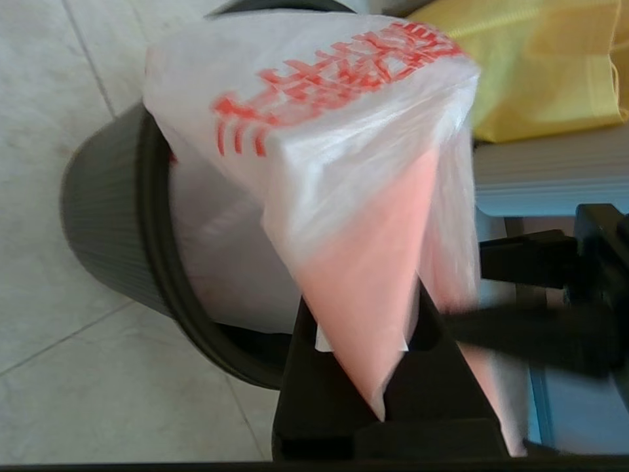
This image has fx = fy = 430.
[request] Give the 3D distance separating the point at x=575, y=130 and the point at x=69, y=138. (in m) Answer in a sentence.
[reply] The distance is about 0.606 meters.
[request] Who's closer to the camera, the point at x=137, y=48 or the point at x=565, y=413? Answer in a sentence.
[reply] The point at x=137, y=48 is in front.
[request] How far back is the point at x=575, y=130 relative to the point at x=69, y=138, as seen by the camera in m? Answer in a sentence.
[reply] The point at x=575, y=130 is 0.164 meters farther back.
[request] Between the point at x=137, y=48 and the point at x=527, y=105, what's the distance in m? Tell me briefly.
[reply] roughly 0.502 meters
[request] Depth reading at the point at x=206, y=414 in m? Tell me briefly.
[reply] Estimated at 0.510 meters.
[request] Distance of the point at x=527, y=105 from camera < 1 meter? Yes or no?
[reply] yes
